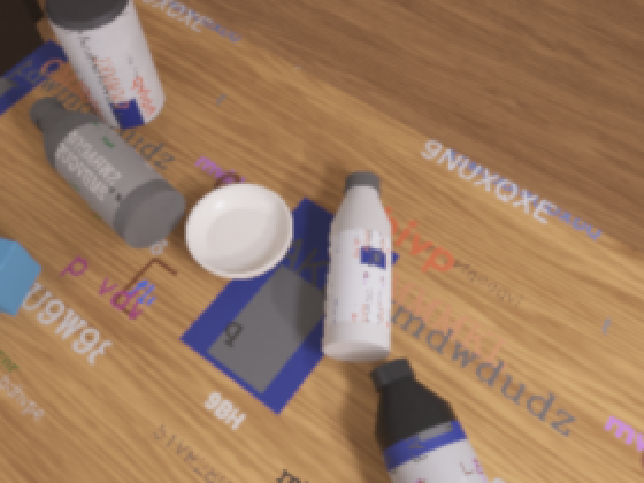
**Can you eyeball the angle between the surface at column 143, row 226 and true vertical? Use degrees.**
0 degrees

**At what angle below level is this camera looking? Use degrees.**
61 degrees

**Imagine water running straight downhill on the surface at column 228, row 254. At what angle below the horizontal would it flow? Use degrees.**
1 degree

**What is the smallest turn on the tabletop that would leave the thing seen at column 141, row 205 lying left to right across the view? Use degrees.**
45 degrees

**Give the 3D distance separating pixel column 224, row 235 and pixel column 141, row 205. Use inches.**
3.0 inches

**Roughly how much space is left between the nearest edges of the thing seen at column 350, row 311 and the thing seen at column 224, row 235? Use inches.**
1.2 inches

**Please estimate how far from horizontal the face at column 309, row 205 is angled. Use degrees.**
0 degrees

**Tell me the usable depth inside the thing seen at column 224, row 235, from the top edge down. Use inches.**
0.7 inches

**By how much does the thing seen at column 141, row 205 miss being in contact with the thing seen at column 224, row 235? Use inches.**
0.4 inches

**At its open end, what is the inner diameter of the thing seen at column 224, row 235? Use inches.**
3.2 inches

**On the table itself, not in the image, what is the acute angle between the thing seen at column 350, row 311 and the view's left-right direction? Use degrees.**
86 degrees

